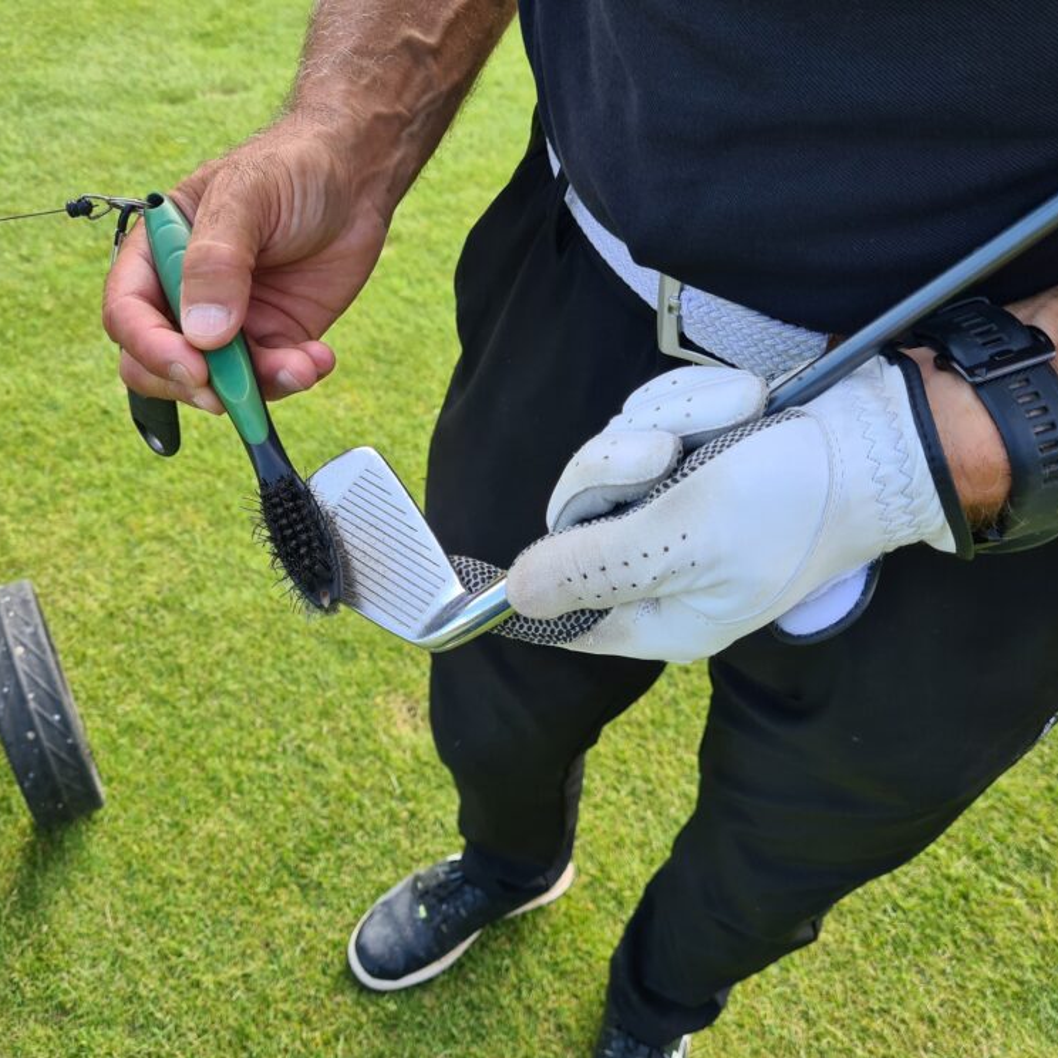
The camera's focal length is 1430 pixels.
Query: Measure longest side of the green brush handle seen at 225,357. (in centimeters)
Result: 11.2
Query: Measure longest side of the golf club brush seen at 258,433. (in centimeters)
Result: 18.5
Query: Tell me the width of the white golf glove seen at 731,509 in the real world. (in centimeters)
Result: 9.3
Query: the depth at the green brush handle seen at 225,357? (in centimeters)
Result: 58.1
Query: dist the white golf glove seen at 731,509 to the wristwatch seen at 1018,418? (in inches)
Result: 3.8
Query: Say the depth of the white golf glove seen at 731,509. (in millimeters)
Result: 489
